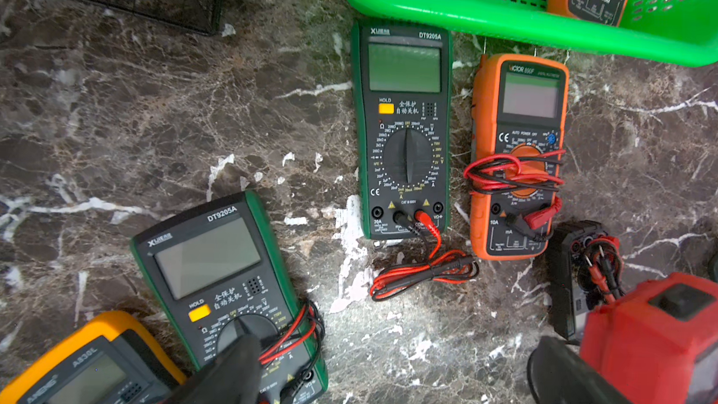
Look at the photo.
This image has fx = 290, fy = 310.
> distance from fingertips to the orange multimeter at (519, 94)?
About 9.0 inches from the orange multimeter at (519, 94).
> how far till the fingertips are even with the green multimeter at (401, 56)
Approx. 7.8 inches.
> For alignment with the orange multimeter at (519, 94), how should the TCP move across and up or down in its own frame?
Move 4.2 inches right and 1.7 inches up.
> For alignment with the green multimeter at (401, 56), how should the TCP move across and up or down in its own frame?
It's 0.2 inches right and 2.8 inches up in the gripper's frame.
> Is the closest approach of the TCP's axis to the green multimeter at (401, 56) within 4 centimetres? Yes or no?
no
